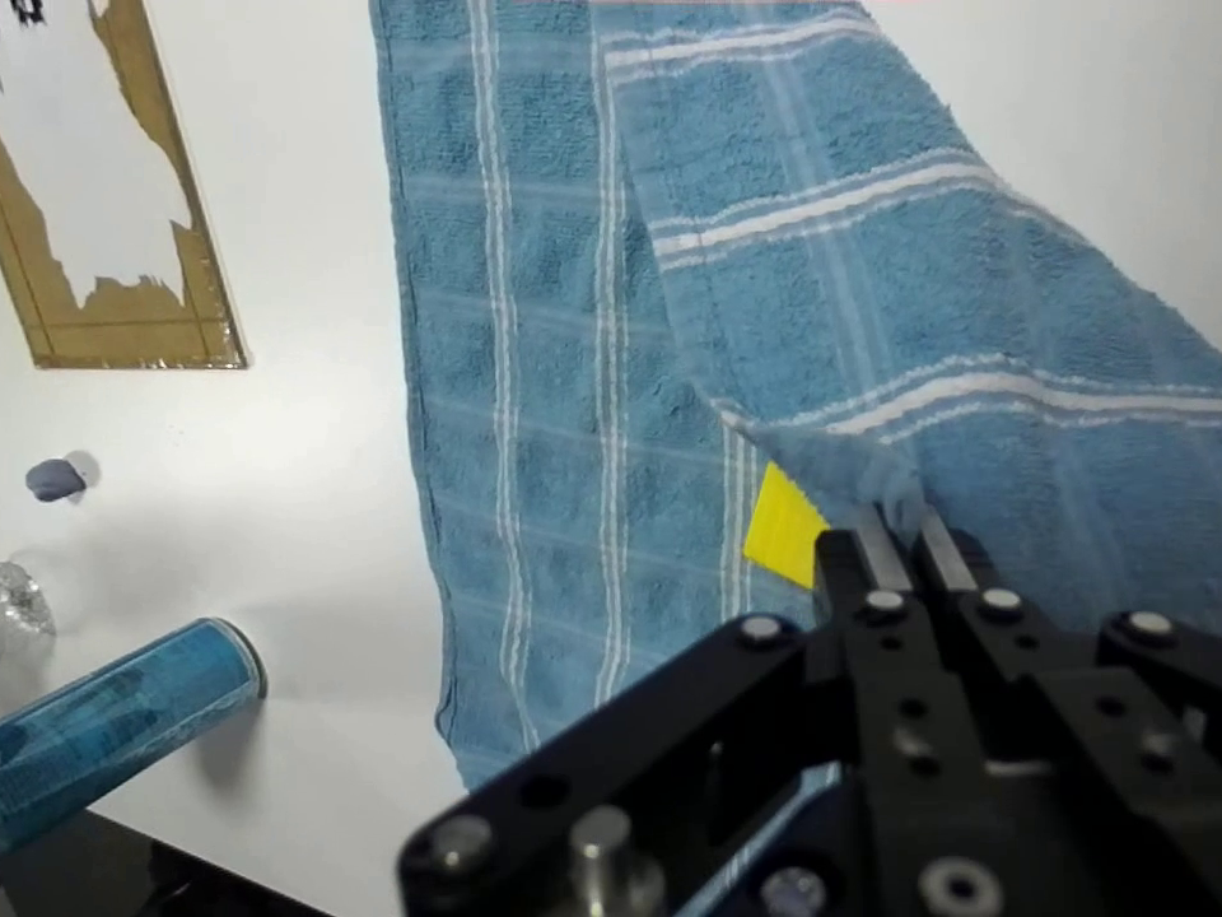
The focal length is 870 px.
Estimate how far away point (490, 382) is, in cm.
39.0
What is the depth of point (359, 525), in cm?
46.9
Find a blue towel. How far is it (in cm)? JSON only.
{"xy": [493, 319], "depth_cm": 37.9}
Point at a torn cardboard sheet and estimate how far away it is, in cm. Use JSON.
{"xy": [136, 334], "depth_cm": 50.1}
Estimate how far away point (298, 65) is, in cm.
38.3
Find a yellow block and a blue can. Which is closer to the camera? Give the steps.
Yellow block: pixel (782, 527), depth ≈ 28.5 cm
Blue can: pixel (99, 740), depth ≈ 48.3 cm
Comparison: 28.5 < 48.3
Answer: yellow block
